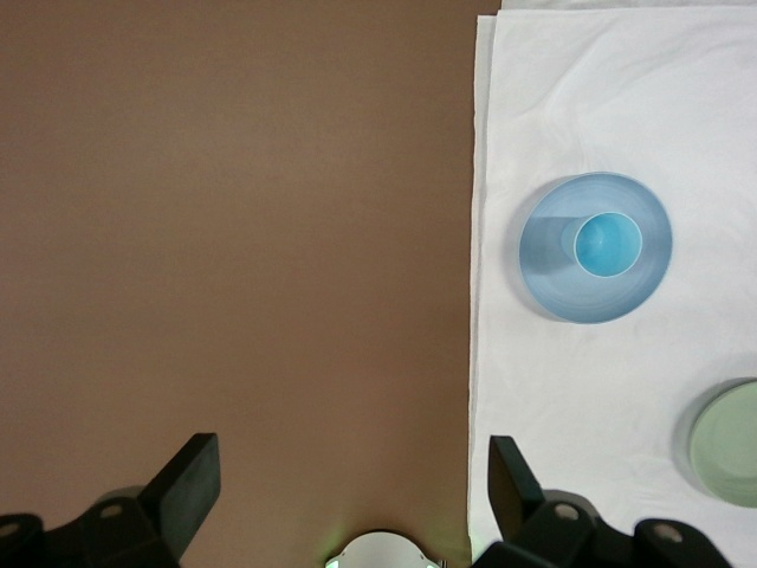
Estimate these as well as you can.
At the same range, which of the blue plate @ (x=580, y=296) or the cup @ (x=603, y=241) would return fewer points to a depth camera?
the cup

A snug case is made for the cup @ (x=603, y=241) and another for the blue plate @ (x=580, y=296). Which case should the gripper reach for to store the blue plate @ (x=580, y=296), the bigger box or the smaller box?
the bigger box

To centre the cup @ (x=603, y=241) in view, should the wrist camera pan right or left?
right

Stitching this image onto the right end of a panorama, would the cup @ (x=603, y=241) sit nearer the stitch line than the far edge?
no

From which side should air be blown at the blue plate @ (x=580, y=296) to move it toward the photo's middle, right or left?
right

